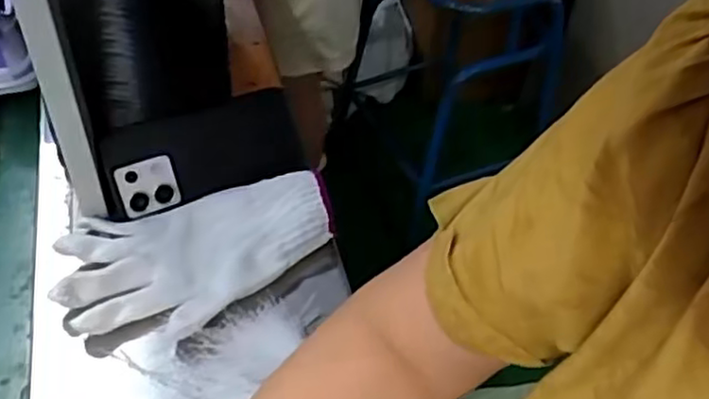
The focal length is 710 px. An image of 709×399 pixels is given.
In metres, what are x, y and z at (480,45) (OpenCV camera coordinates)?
(0.224, -0.272, 1.255)

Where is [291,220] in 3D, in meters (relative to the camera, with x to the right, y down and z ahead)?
(-0.050, 0.017, 0.562)

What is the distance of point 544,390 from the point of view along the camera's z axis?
333mm

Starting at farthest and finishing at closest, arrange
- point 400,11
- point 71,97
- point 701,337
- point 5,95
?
1. point 400,11
2. point 5,95
3. point 71,97
4. point 701,337

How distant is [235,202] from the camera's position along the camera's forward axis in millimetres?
586

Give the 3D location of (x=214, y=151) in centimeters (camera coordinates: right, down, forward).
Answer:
(-11.8, -4.0, 59.6)

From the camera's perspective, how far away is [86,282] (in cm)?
52.0

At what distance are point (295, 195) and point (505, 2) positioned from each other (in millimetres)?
775

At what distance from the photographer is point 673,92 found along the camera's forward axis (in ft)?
0.773

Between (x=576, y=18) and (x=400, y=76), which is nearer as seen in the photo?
(x=576, y=18)

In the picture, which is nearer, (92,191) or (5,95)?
(92,191)

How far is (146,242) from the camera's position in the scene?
55.6 centimetres

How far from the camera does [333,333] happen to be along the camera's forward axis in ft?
1.249

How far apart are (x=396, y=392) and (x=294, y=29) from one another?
880 mm

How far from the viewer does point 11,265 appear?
0.583m

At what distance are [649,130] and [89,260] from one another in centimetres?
43.3

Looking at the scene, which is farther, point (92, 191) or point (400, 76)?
point (400, 76)

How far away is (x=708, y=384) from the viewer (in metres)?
0.256

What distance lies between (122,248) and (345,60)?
2.452 ft

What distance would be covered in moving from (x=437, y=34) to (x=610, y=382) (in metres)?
1.453

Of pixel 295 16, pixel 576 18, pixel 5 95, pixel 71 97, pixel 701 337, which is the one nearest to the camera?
pixel 701 337

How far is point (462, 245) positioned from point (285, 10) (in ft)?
2.904

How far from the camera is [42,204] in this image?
0.642m
